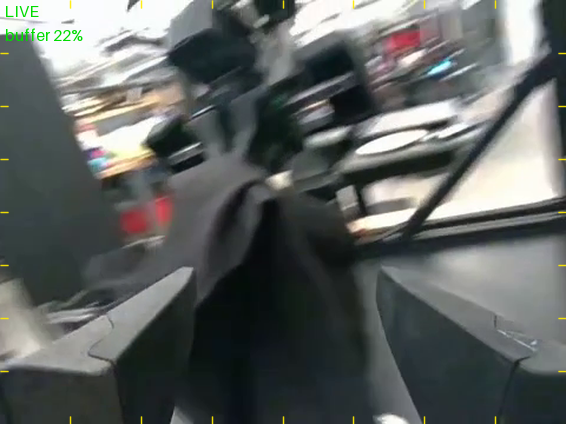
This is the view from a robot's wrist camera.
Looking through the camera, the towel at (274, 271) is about 16.5 centimetres away.
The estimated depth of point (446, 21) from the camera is 379.1 centimetres.
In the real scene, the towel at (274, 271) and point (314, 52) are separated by 15.5 centimetres, point to point.
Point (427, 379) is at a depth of 8.4 centimetres.
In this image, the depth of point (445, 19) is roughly 378.4 centimetres.
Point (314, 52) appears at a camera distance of 24.8 centimetres.
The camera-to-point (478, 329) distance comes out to 7.1 centimetres.
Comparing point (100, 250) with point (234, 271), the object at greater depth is point (100, 250).
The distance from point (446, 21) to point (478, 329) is 442.6 centimetres.
